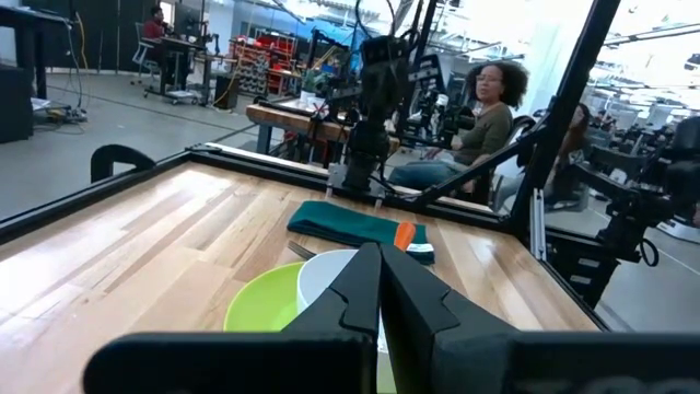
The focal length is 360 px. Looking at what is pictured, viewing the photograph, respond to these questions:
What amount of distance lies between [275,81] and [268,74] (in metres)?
0.132

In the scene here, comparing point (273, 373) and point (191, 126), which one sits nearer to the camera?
point (273, 373)

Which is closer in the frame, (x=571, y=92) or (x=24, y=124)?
(x=571, y=92)

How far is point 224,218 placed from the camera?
548 mm

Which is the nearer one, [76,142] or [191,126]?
[76,142]

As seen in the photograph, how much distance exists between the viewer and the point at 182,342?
35 millimetres

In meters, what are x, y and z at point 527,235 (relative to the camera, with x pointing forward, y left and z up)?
(0.744, -0.370, -0.076)

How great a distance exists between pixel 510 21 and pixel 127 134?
192.52 inches

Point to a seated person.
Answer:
(493, 104)

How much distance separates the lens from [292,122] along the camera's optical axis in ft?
5.764

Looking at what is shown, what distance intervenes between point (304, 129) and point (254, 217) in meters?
1.245

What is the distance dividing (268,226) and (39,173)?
2.847 metres

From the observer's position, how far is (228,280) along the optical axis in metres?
0.405

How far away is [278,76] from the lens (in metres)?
5.255

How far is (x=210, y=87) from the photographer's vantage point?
217.26 inches

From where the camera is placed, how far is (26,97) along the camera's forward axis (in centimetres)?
288.7

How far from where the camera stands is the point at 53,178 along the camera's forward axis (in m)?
2.438

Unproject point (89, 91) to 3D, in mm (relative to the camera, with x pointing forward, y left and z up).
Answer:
(4959, 3727, 1536)
